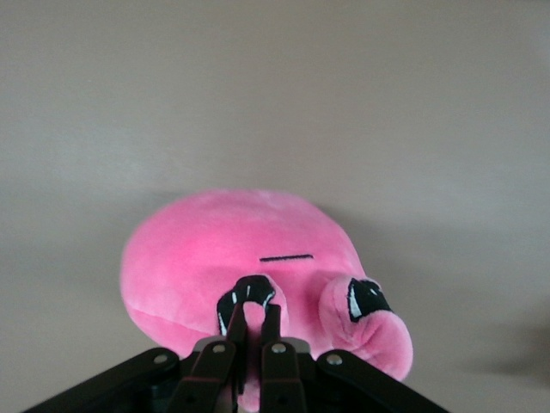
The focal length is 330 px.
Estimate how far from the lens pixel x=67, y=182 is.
About 0.38 metres.
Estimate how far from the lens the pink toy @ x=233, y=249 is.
About 0.25 metres.
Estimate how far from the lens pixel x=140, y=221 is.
About 0.38 metres.
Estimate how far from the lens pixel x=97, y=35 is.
About 0.37 metres.
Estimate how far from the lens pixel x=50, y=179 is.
About 0.37 metres.
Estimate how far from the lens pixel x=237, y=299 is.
About 0.16 metres.
